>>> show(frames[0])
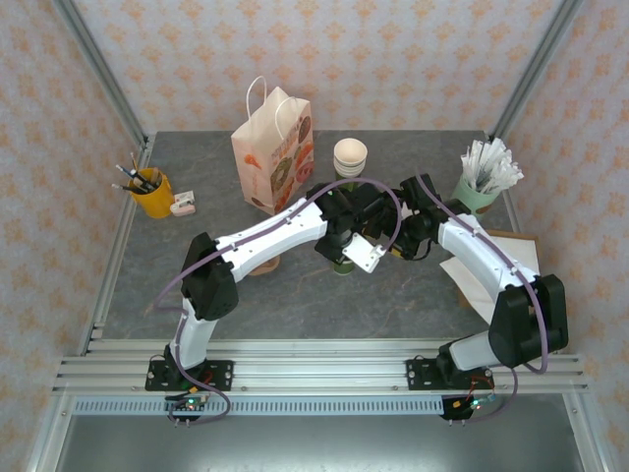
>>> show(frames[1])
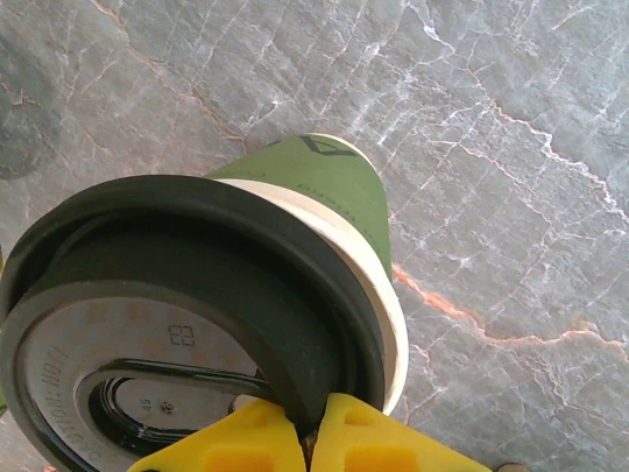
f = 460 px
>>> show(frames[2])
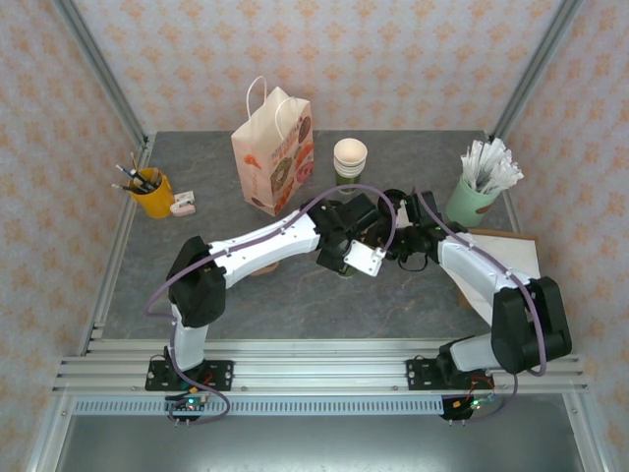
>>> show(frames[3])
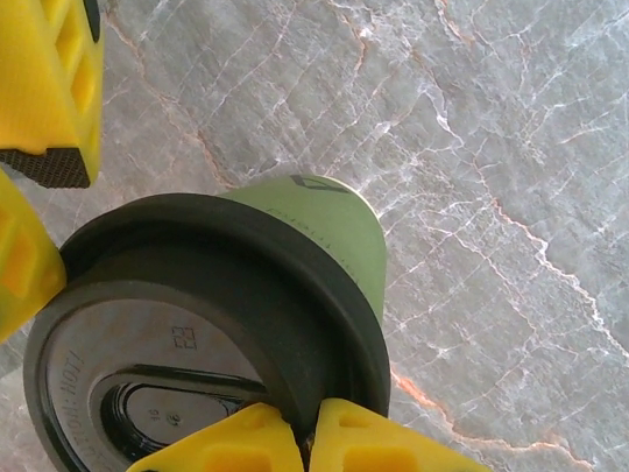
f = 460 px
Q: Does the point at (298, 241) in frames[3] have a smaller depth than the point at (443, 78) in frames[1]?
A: yep
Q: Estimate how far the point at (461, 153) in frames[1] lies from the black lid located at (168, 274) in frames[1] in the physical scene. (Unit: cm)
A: 15.1
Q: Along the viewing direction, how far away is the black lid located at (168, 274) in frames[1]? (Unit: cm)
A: 7.4
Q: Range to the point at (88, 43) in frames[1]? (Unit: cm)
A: 20.5
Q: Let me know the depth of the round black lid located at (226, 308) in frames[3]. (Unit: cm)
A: 7.6
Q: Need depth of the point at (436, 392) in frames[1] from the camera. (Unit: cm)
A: 24.8
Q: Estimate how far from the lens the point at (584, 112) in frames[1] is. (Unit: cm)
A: 17.6
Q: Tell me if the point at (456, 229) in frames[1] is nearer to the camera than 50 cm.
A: yep
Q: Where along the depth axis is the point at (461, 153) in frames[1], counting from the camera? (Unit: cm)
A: 19.2
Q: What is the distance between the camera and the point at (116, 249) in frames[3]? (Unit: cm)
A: 9.3
